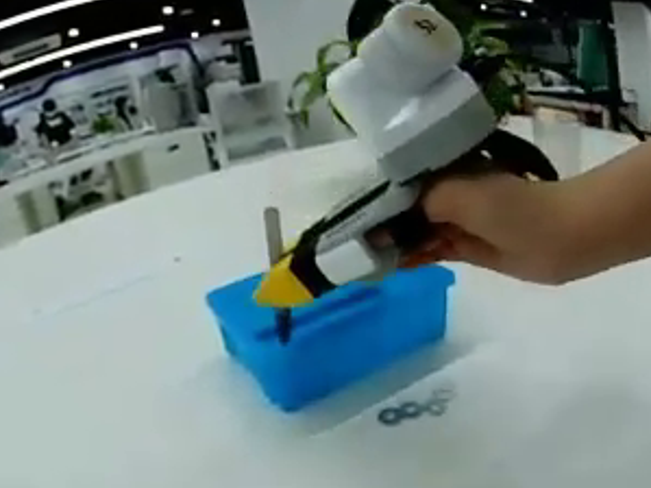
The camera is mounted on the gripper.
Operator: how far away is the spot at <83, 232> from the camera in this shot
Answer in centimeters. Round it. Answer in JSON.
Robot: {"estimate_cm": 84}
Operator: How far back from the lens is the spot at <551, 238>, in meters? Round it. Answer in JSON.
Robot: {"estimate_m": 0.21}
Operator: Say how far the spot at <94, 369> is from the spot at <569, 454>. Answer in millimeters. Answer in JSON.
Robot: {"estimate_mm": 387}
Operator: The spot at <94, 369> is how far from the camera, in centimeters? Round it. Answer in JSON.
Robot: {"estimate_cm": 37}
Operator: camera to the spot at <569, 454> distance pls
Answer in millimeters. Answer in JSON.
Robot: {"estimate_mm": 231}
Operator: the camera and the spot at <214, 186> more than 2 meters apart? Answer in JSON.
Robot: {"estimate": false}
